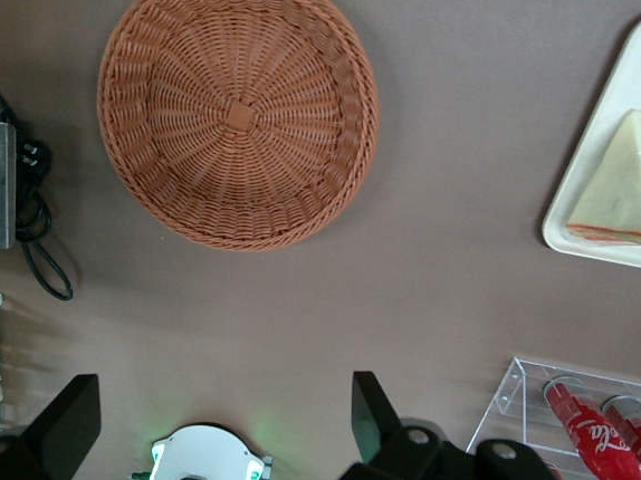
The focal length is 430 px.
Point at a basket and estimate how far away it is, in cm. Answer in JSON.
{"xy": [237, 95], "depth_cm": 46.8}
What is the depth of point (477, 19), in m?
0.434
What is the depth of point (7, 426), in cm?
75.5
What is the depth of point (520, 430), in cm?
64.0
